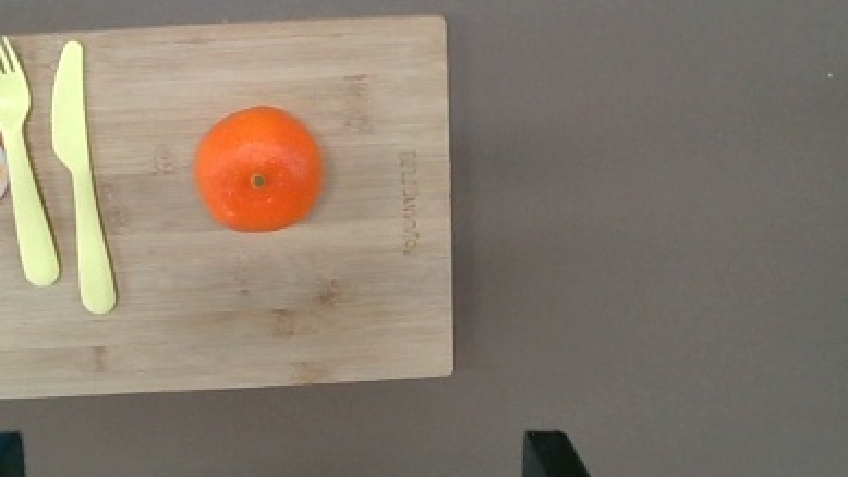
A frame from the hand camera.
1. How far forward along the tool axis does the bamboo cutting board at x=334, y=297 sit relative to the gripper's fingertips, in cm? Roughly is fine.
around 38 cm
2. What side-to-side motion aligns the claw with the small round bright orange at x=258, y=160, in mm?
30 mm to the left
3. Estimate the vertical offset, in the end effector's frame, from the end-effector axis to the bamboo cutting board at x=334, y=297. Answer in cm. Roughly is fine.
8 cm down
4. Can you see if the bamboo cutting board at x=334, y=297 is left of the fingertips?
nope
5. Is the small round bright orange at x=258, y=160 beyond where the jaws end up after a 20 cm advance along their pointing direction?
yep
